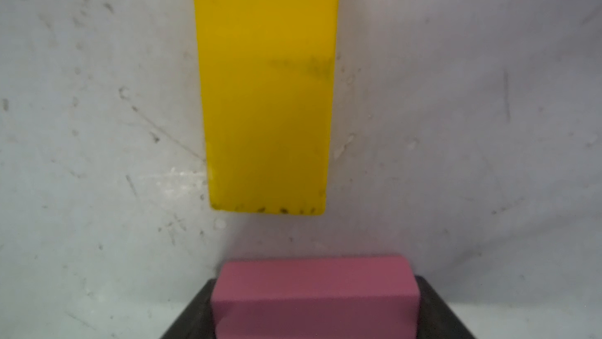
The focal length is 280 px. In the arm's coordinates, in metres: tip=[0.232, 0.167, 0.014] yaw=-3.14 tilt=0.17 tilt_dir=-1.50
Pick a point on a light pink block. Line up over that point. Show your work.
Light pink block: at (315, 317)
Going straight down, the gripper lands at: (315, 294)
Gap right in the picture ≈ 0.001 m
Gap up in the picture ≈ 0.005 m (as if seen from straight overhead; perspective puts the point's pixel below the landing spot)
Picture right, in the arm's axes = (cos(yaw), sin(yaw)) = (cos(-3.14), sin(-3.14)) = (-1.000, -0.002)
Picture up, in the arm's axes = (-sin(yaw), cos(yaw)) = (0.002, -1.000)
Move = gap right · picture right + gap up · picture up = 0.001 · (-1.000, -0.002) + 0.005 · (0.002, -1.000) = (-0.001, -0.005) m
Goal = tip + move = (0.232, 0.167) + (-0.001, -0.005) = (0.231, 0.162) m
Distance to move = √((-0.001)² + (-0.005)²) = 0.005 m
Lined up before the move (within 0.02 m)? 0.005 < 0.02, so yes
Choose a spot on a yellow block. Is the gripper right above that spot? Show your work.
Yellow block: at (265, 64)
Going straight down, the gripper lands at: (315, 294)
Gap right in the picture ≈ -0.011 m
Gap up in the picture ≈ 0.072 m
Picture right, in the arm's axes = (cos(yaw), sin(yaw)) = (cos(-3.14), sin(-3.14)) = (-1.000, -0.002)
Picture up, in the arm's axes = (-sin(yaw), cos(yaw)) = (0.002, -1.000)
Move = gap right · picture right + gap up · picture up = -0.011 · (-1.000, -0.002) + 0.072 · (0.002, -1.000) = (0.011, -0.072) m
Goal = tip + move = (0.232, 0.167) + (0.011, -0.072) = (0.243, 0.095) m
Distance to move = √(0.011² + (-0.072)²) = 0.073 m
Lined up (within 0.02 m)? 0.073 ≥ 0.02, so no
